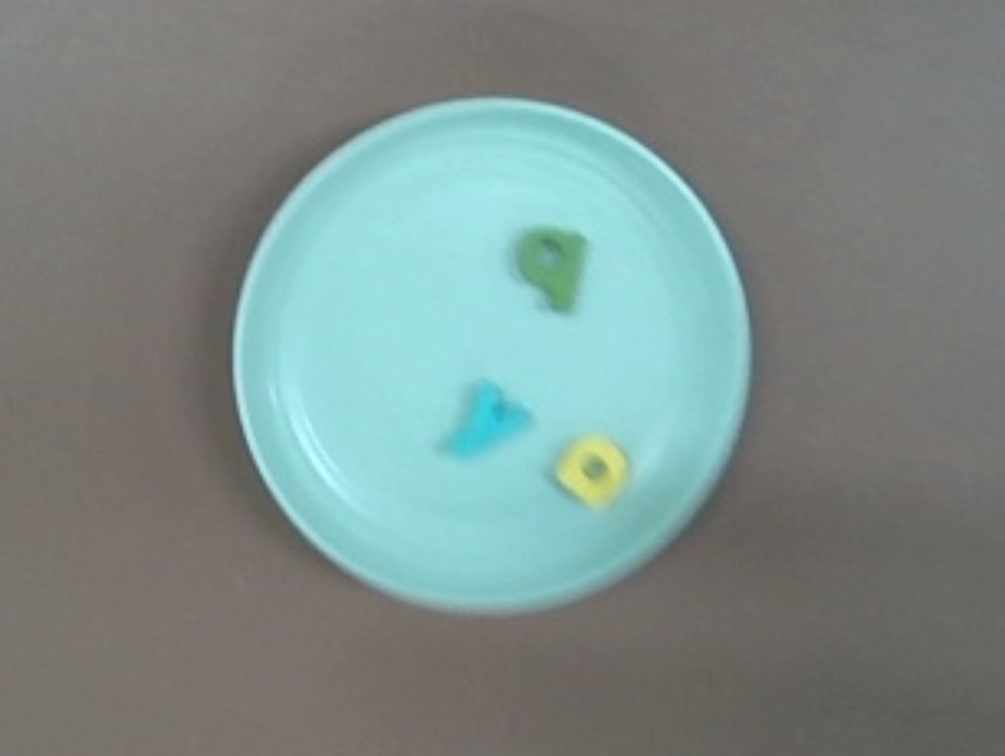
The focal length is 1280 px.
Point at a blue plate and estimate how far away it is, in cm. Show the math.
Pixel: (389, 304)
Opposite edges: (234, 354), (747, 354)
Size in the image = 747 − 234 = 513 px
Physical size ≈ 19.9 cm
Depth = focal length × physical size ÷ size in the image = 1280 × 19.9 ÷ 513 = 49.7 cm
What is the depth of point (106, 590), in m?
0.537
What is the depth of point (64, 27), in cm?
49.1
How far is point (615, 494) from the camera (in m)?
0.518
